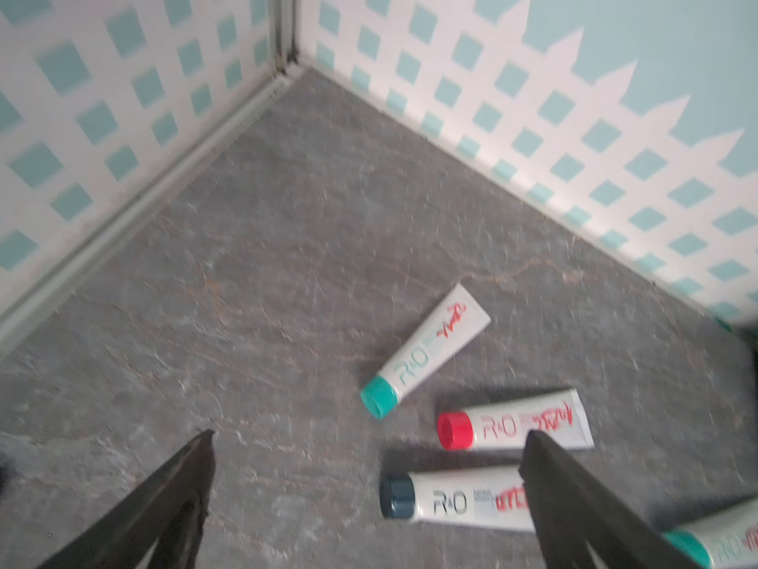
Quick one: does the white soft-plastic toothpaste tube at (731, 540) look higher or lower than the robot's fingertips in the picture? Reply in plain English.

The white soft-plastic toothpaste tube at (731, 540) is lower in the picture.

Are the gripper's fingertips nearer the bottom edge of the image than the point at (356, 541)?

No.

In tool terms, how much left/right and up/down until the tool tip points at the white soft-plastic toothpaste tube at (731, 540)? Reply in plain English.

That's 12.6in right and 8.9in down.

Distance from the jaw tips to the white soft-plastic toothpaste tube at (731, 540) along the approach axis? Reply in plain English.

The white soft-plastic toothpaste tube at (731, 540): 3.4in.

